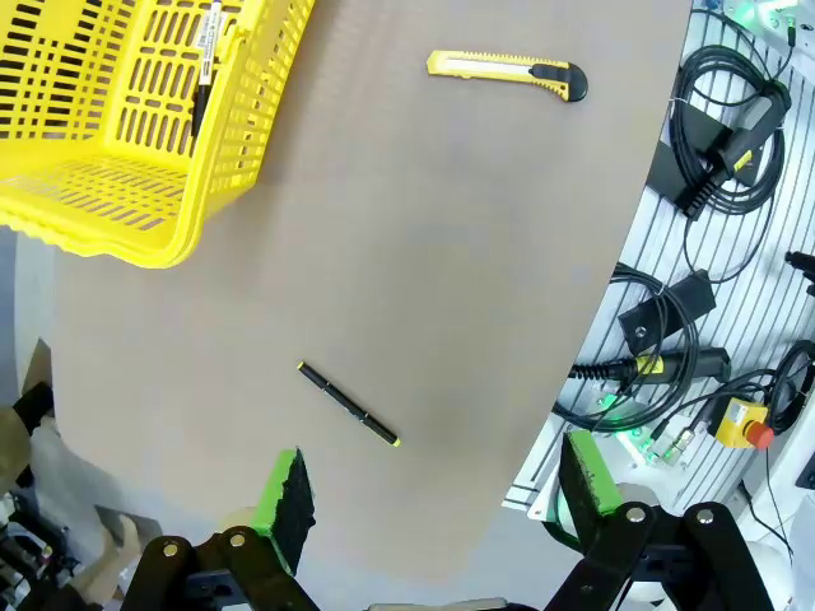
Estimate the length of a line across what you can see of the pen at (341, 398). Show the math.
Physical size ≈ 13.5 cm
Opposite edges: (298, 364), (399, 444)
Size in pixels = sqrt((399 - 298)^2 + (444 - 364)^2) = 129 px
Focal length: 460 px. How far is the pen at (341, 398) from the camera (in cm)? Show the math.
Depth = focal length * physical size / size in pixels = 460 * 13.5 / 129 = 48.1 cm
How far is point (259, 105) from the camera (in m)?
0.313
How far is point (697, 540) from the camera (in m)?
0.078
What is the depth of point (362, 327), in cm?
44.4
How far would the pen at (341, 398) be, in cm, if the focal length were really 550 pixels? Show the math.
Depth = focal length * physical size / size in pixels = 550 * 13.5 / 129 = 57.6 cm
